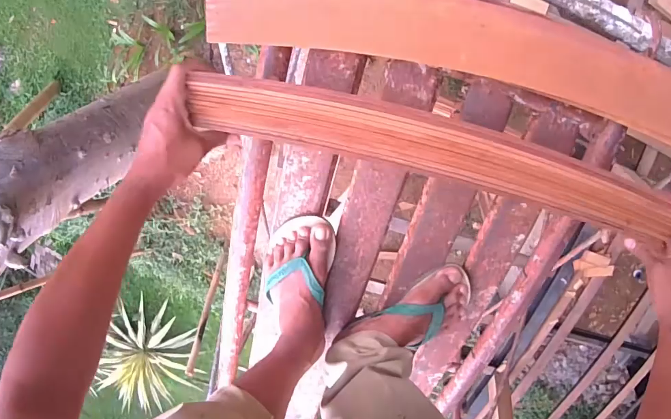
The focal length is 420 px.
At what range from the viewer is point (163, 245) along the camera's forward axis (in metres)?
2.849

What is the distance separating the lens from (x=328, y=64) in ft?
1.618

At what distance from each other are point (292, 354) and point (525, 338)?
1944mm

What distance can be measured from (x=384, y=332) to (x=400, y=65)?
364 mm

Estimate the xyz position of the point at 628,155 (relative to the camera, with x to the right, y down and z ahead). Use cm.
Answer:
(168.0, -36.5, 197.8)

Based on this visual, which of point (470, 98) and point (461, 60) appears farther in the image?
point (470, 98)

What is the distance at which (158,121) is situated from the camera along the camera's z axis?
0.389 metres

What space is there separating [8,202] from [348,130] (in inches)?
46.03

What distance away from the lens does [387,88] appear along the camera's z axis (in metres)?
0.497

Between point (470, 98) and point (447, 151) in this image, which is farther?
point (470, 98)

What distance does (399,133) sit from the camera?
0.405m

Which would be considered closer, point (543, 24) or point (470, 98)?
point (543, 24)

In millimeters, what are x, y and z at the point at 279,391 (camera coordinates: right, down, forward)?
(-76, 245, 524)

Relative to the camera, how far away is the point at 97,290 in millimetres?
307

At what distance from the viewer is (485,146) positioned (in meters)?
0.396

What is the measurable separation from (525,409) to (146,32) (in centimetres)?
383.3

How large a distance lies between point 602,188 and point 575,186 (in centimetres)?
3.4

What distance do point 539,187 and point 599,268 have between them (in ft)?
5.999

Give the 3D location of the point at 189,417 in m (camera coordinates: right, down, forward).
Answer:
(-0.144, 0.201, 0.357)

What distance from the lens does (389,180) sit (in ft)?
1.814

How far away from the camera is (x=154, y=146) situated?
15.14 inches
